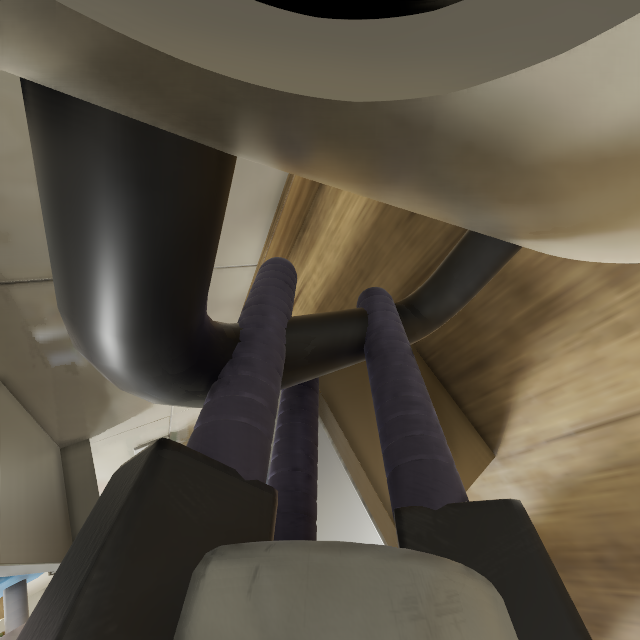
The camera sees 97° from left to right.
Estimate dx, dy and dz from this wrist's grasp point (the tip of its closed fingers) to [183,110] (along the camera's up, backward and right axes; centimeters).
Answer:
(0.7, 12.1, -0.9)

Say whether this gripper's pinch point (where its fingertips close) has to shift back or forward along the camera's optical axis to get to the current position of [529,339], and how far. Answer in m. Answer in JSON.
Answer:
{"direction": "forward", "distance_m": 0.055}

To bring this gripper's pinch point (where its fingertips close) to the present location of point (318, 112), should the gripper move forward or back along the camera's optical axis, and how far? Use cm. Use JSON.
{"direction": "back", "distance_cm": 12.4}

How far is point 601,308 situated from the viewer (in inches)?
6.51

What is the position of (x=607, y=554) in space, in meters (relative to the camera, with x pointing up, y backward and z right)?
(-0.153, -0.184, 0.187)

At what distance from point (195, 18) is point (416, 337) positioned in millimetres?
132

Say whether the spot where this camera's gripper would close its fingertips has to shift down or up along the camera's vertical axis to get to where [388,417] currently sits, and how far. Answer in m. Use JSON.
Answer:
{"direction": "down", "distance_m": 0.034}

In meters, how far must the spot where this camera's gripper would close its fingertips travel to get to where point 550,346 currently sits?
0.162

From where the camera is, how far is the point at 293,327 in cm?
9.1

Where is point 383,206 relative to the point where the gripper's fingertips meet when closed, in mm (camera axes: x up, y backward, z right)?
(100, -128, 61)

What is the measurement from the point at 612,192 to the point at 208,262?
5.2cm

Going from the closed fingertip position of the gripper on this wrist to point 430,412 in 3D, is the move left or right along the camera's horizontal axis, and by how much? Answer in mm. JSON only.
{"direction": "right", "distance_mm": 30}

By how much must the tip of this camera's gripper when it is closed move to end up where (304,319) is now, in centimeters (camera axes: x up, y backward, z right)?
(-0.7, 4.4, -0.5)

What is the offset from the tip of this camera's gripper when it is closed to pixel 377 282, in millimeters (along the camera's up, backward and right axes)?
(31, -150, 60)

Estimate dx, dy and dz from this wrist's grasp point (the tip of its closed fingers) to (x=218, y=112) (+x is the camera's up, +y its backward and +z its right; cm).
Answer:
(0.6, 12.2, -0.6)

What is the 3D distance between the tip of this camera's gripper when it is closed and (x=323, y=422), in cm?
8.3

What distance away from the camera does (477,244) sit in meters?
0.127

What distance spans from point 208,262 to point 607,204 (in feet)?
0.179

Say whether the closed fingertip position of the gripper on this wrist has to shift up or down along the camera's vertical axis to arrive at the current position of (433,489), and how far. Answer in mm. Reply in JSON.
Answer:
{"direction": "down", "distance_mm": 43}

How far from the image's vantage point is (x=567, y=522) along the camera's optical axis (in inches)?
7.82
